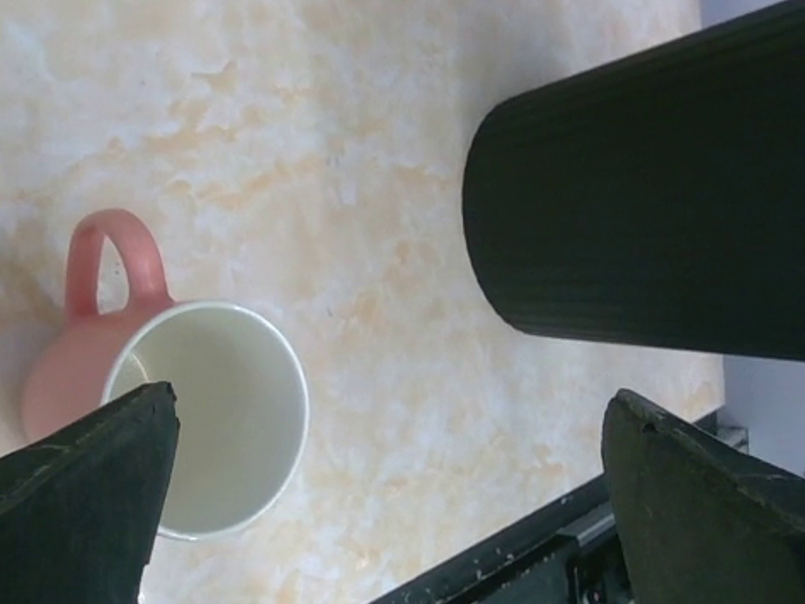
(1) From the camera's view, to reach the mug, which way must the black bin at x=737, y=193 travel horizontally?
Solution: left
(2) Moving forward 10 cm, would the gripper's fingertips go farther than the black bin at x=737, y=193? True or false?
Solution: false
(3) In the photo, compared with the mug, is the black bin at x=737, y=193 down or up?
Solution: up
